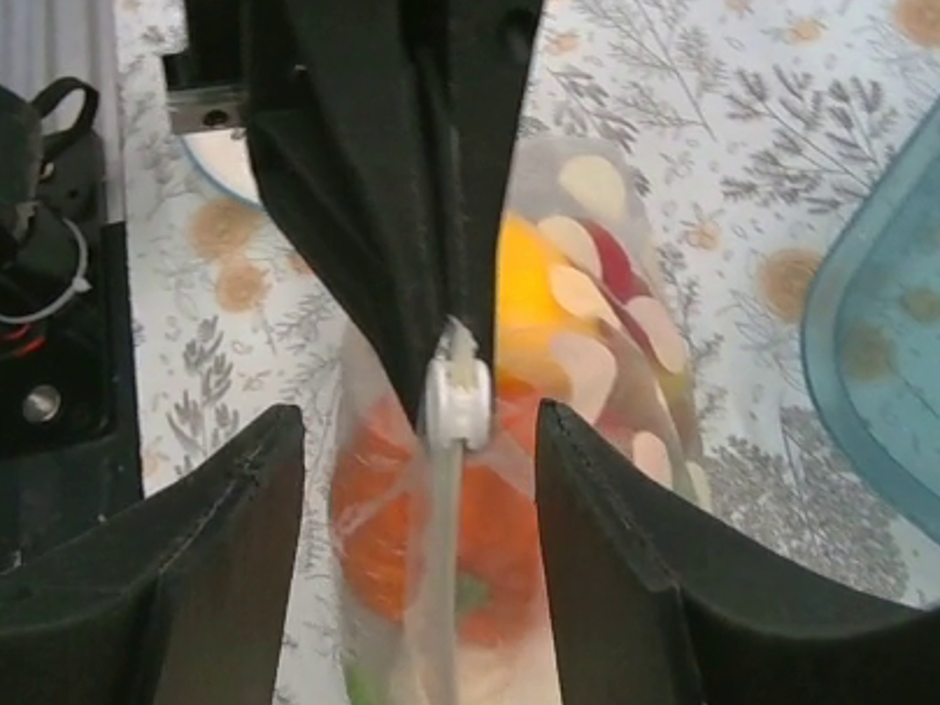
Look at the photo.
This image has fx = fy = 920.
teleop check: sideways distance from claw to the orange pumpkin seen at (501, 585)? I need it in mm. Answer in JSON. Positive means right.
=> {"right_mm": 18}
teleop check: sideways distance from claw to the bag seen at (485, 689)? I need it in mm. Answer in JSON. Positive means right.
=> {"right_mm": 15}
